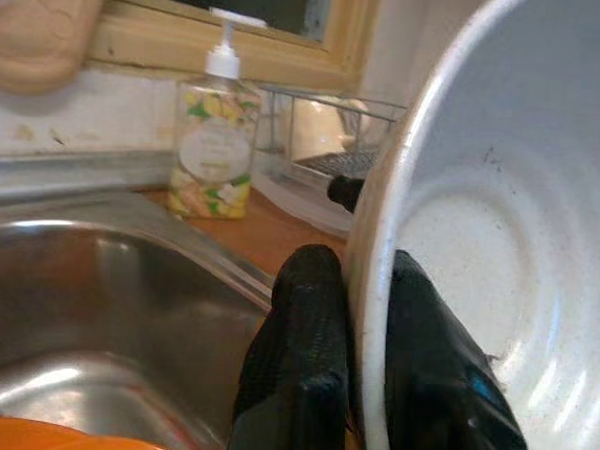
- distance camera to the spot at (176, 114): 15 inches
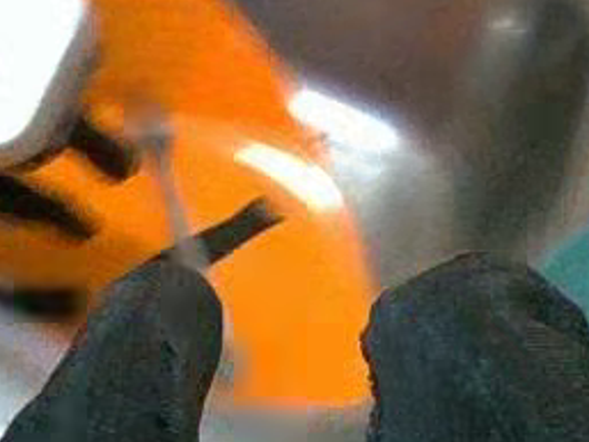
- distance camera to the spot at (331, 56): 21 inches
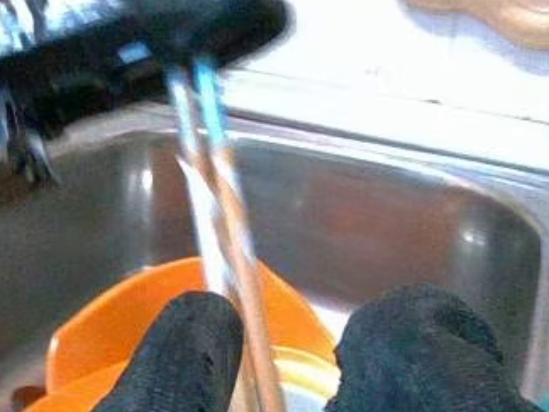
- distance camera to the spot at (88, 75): 7 inches
